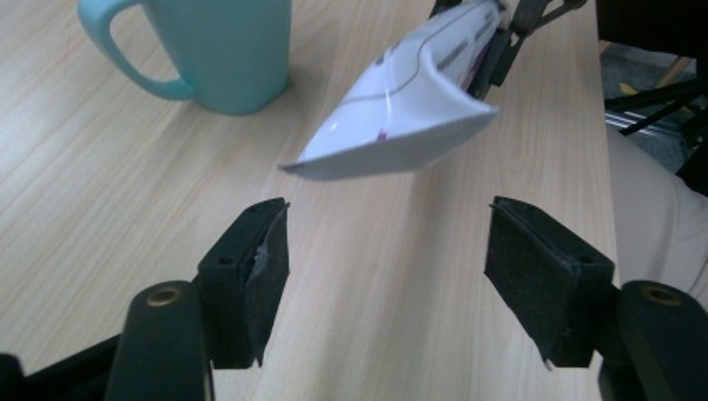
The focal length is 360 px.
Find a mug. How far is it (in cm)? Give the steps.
Location: (224, 37)
Edges: (109, 57), (288, 57)
Size in the image = 288 - 109 = 179 px
Physical size ≈ 10.1 cm
Distance from the camera = focal length * physical size / size in the image = 360 * 10.1 / 179 = 20.3 cm
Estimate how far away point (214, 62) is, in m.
0.206
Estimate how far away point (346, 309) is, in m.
0.198
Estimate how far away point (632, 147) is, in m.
0.350
